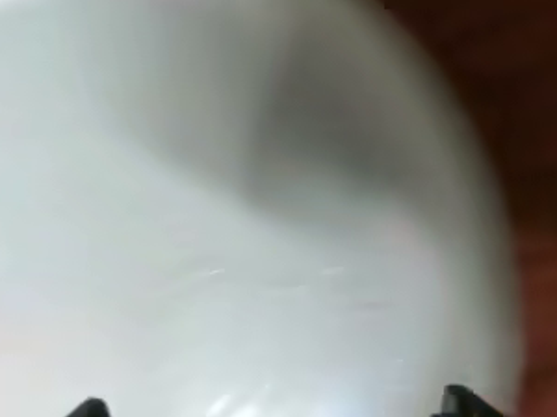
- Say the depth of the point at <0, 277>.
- Somewhere near 15.4 centimeters.
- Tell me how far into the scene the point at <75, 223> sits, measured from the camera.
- Close to 14.7 centimeters.
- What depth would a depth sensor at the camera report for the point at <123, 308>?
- That's 15.0 centimeters.
